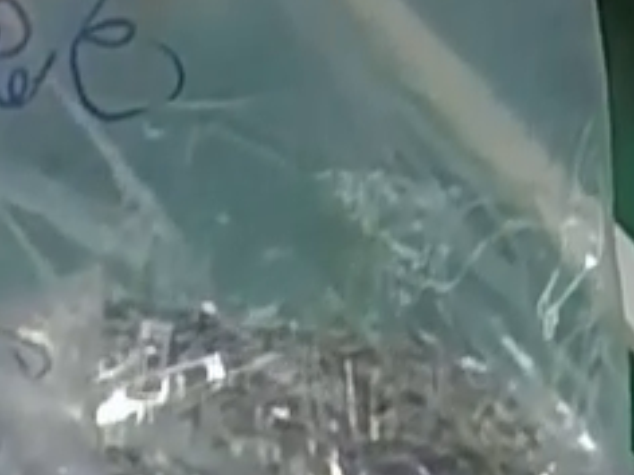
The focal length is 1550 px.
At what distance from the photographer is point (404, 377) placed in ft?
1.503

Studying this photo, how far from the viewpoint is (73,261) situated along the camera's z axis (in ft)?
1.563

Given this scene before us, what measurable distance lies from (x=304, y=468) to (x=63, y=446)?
64 mm

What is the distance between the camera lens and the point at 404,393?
17.74 inches

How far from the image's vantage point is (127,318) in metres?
0.449

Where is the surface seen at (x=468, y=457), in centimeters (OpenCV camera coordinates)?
(4.2, 6.1, 42.8)

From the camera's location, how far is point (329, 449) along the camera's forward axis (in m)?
0.418

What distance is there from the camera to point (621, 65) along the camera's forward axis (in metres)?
1.669

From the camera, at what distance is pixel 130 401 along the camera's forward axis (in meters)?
0.437

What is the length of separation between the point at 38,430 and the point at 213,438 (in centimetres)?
4.7

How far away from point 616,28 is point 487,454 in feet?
4.220

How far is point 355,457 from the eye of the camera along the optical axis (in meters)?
0.418

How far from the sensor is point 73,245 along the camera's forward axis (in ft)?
1.569

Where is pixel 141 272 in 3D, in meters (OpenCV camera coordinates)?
(-0.056, 0.011, 0.494)

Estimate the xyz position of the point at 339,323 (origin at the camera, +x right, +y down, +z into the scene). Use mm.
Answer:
(7, 27, 485)
